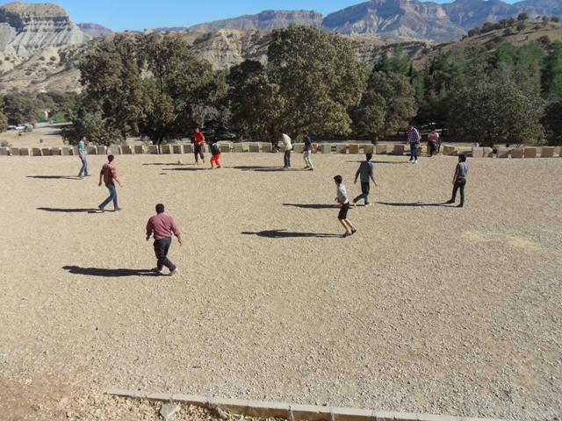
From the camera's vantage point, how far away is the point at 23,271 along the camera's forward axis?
1046 centimetres

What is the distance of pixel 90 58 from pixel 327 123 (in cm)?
1828

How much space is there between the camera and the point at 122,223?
13547 millimetres

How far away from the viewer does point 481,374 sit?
6645 mm

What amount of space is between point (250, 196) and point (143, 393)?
10035mm

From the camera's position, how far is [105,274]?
10156 mm

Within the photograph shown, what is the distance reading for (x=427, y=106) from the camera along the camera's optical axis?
192 feet

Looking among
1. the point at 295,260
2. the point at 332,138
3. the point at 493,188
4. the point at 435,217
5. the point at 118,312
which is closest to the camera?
the point at 118,312

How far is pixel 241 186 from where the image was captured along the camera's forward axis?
57.0 ft

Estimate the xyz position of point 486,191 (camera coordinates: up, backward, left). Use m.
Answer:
(0.64, -15.67, -6.98)

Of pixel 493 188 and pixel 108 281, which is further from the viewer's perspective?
pixel 493 188

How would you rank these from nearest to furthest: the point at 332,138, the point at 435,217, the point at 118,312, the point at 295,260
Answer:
the point at 118,312 < the point at 295,260 < the point at 435,217 < the point at 332,138

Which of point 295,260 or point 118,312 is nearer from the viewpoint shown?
point 118,312

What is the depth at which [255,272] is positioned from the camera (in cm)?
1006

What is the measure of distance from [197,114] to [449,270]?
32.5m

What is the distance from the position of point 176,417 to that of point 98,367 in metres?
1.70

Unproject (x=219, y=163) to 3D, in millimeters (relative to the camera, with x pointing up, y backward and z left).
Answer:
(2034, -20016, 2681)

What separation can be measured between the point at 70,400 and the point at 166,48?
3797 cm

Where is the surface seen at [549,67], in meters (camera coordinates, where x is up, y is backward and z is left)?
(17.63, -56.75, -32.94)

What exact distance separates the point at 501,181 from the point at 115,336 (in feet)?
47.7

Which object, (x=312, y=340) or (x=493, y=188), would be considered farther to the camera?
(x=493, y=188)

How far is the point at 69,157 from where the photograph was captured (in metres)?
25.0

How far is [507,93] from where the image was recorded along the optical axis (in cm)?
3381
